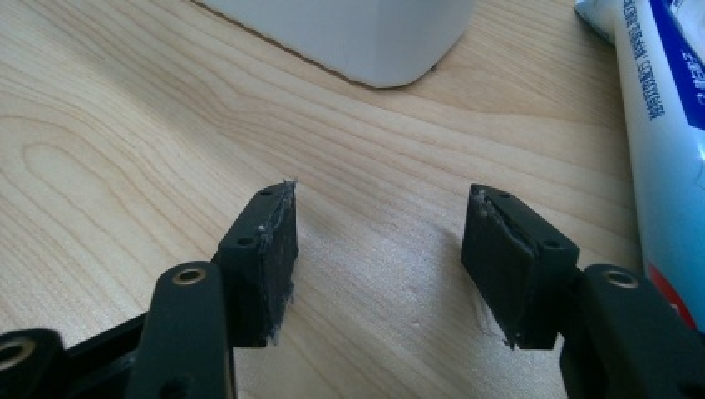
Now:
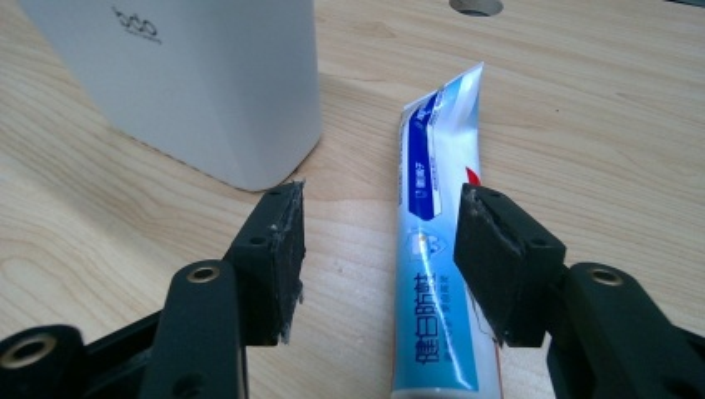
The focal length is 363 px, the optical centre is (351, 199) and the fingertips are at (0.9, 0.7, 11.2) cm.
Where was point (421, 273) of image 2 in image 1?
out of view
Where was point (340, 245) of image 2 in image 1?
[510, 175]
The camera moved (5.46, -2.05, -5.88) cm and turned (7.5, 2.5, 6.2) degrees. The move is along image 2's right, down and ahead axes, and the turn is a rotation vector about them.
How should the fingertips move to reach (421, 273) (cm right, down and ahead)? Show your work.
Match in image 1: out of view, so can't triangulate
Depth ~ 13.6 cm
Right of the camera = (x - centre x) * depth / focal length = (421 - 351) * 13.6 / 363 = 2.6 cm
Down from the camera = (y - centre y) * depth / focal length = (273 - 199) * 13.6 / 363 = 2.8 cm
From the fingertips = (right, down, depth) - fingertips = (2.6, 2.8, 13.6) - (0.9, 0.7, 11.2) = (1.7, 2.1, 2.4) cm
Would closing now pinch that exact spot? no
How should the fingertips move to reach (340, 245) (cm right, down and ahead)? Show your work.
Match in image 1: (510, 175)
Lens distortion: small
With the camera's turn undone = (510, 175) rotated by (-7.5, -2.5, -6.2) degrees = (490, 207)
Parallax in x = 490 - 340 = 150 px
Pixels from centre = 490 - 351 = 139 px
Depth = (focal length * move right - pixels from centre * move ahead) / parallax = (363 * 5.46 - 139 * (-5.88)) / 150 = (1981.98 - (-817.32)) / 150 = 2799.3 / 150 = 18.7 cm
Right of the camera = (x - centre x) * depth / focal length = (340 - 351) * 18.7 / 363 = -0.6 cm
Down from the camera = (y - centre y) * depth / focal length = (245 - 199) * 18.7 / 363 = 2.4 cm
From the fingertips = (right, down, depth) - fingertips = (-0.6, 2.4, 18.7) - (0.9, 0.7, 11.2) = (-1.5, 1.7, 7.5) cm
Would closing now pinch that exact spot? no
